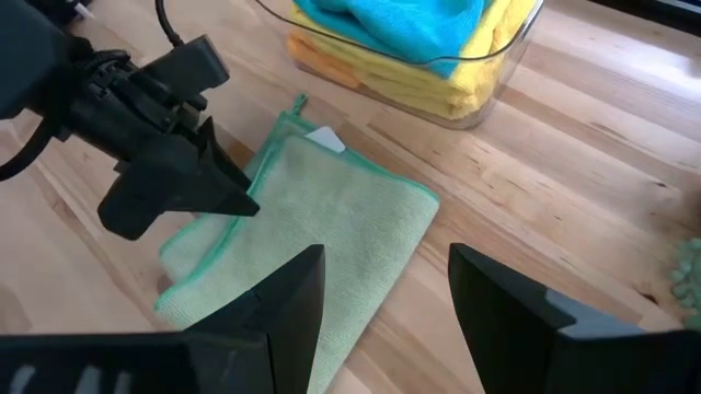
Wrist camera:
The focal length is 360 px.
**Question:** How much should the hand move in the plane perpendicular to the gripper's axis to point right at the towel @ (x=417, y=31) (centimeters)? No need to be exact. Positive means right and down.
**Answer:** (3, -8)

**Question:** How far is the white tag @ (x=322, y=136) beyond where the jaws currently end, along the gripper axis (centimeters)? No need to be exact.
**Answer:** 26

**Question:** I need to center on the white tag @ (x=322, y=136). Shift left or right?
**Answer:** left

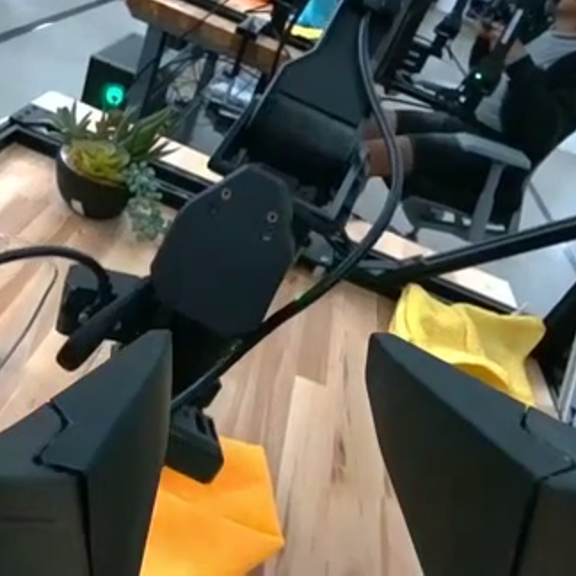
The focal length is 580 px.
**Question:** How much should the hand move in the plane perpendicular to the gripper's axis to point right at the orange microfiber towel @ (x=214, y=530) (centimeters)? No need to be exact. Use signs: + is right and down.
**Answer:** (-2, 26)

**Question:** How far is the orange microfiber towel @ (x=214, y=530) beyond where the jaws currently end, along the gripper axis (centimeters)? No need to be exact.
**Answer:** 22

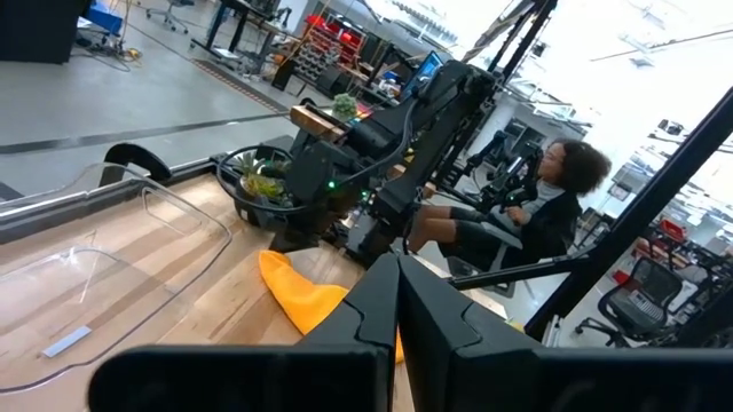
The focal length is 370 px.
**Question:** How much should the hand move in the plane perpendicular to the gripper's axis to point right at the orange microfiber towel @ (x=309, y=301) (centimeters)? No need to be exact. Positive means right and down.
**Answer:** (-9, 24)

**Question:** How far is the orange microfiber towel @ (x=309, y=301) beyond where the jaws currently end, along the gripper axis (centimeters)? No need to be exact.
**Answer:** 35

